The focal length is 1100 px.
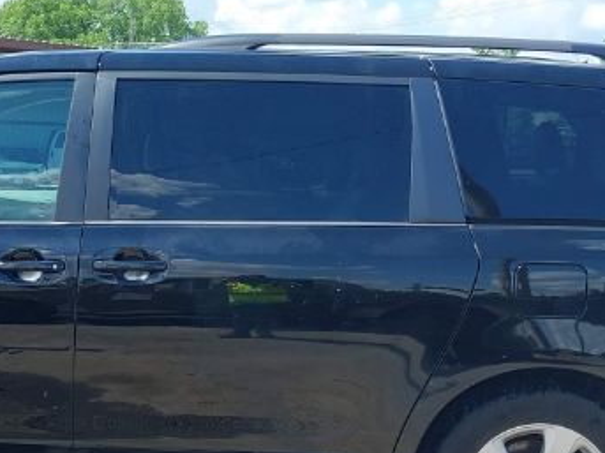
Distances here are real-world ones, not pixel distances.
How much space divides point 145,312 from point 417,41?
1.49m

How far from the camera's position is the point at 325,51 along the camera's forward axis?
4129mm

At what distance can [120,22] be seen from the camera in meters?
78.9

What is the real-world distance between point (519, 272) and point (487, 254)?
116mm

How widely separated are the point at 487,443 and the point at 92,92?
1.84 meters

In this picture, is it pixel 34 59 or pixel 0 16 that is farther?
pixel 0 16

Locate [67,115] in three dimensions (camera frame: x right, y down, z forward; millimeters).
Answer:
(-844, -403, 3894)

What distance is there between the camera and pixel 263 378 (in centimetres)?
371

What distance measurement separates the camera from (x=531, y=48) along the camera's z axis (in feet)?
13.7

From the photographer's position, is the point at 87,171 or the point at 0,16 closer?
the point at 87,171

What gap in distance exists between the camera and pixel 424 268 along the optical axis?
3.74 m

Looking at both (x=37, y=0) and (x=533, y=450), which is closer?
(x=533, y=450)

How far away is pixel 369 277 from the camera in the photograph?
3.72 m

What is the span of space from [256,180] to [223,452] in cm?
95

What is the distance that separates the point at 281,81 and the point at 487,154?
2.48ft

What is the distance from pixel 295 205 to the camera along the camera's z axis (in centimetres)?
380

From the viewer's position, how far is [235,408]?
3733 millimetres

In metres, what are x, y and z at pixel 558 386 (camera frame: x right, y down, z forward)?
(0.85, 0.54, 3.85)

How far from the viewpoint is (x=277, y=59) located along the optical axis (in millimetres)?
3971

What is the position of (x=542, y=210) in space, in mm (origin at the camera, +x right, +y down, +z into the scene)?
(801, -52, 3867)

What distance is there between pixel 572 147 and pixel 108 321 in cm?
171
